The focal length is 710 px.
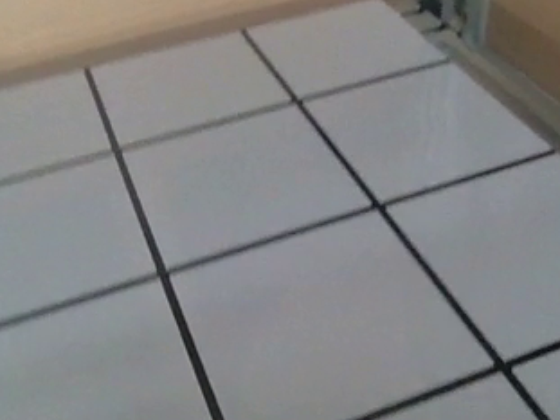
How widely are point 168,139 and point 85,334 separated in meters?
0.134

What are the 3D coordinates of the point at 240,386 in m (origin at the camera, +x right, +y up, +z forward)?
(-0.014, -0.063, 0.250)

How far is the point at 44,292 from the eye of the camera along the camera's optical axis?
11.65 inches

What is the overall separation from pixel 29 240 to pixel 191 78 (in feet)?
0.488

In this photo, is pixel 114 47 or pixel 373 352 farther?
pixel 114 47

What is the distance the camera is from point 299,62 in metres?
0.429

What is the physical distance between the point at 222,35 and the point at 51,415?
11.31 inches

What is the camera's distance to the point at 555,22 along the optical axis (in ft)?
1.446

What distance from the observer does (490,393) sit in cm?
23.8

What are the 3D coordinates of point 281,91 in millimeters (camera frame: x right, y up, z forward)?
(1, 65, 406)

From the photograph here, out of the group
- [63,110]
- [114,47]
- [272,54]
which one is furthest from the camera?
[114,47]

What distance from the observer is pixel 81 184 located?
0.353 metres

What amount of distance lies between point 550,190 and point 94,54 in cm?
29.3

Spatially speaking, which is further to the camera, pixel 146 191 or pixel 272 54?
pixel 272 54

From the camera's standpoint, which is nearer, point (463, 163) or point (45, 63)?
point (463, 163)

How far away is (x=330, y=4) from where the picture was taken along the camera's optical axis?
0.516 meters

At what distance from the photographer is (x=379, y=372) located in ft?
0.818

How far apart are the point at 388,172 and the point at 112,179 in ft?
0.440

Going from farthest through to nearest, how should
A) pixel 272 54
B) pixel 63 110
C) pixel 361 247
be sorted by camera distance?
pixel 272 54 → pixel 63 110 → pixel 361 247

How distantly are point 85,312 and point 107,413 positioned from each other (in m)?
0.053

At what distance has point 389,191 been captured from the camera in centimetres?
32.9

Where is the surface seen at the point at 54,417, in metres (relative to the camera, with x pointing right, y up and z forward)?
(-0.080, -0.073, 0.246)

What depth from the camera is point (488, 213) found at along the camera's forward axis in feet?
1.020
